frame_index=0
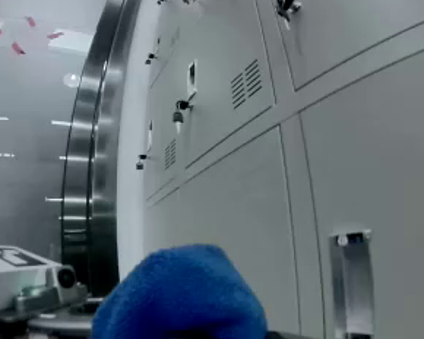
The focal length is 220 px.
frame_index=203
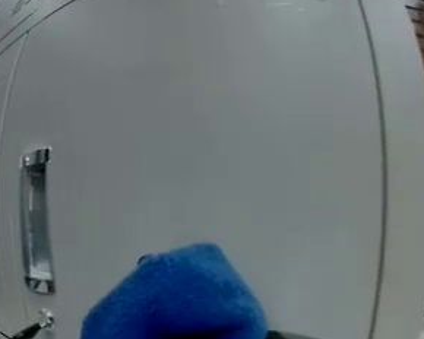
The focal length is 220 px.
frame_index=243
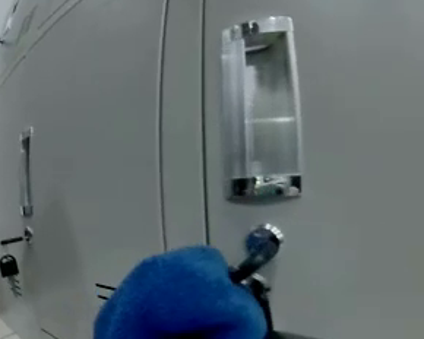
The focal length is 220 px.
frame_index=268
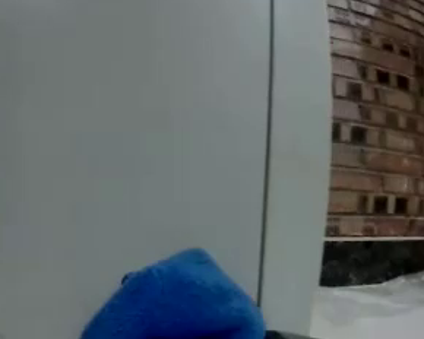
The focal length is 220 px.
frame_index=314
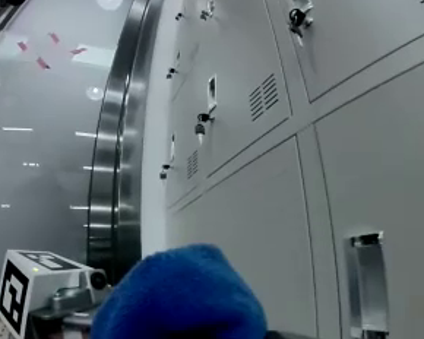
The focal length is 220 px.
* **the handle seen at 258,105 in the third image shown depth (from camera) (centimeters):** 12.0
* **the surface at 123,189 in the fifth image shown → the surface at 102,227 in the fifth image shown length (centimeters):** 16.8
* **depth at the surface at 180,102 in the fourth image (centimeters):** 10.7
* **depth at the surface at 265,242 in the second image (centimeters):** 9.7
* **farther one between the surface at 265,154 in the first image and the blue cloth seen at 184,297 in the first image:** surface at 265,154 in the first image
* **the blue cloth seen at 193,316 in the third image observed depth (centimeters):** 7.4
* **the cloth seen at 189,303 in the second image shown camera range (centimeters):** 7.7
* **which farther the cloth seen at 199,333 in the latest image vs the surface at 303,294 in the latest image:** surface at 303,294 in the latest image
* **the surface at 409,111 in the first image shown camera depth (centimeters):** 14.6
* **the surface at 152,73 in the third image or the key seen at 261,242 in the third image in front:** key seen at 261,242 in the third image
